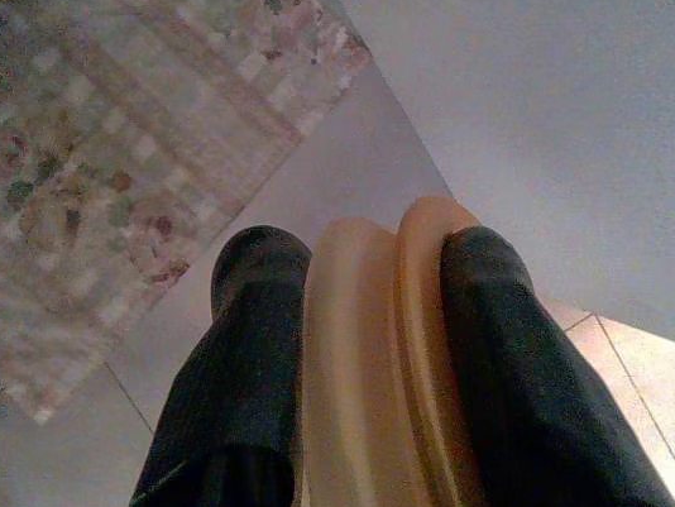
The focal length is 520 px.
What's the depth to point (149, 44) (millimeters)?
about 605 millimeters
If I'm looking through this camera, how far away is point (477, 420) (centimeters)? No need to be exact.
about 6 centimeters
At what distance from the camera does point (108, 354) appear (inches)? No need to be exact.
about 26 inches
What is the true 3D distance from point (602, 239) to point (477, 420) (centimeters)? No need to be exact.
about 36 centimeters
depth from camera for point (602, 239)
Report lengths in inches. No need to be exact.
about 15 inches
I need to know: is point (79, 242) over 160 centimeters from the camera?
no
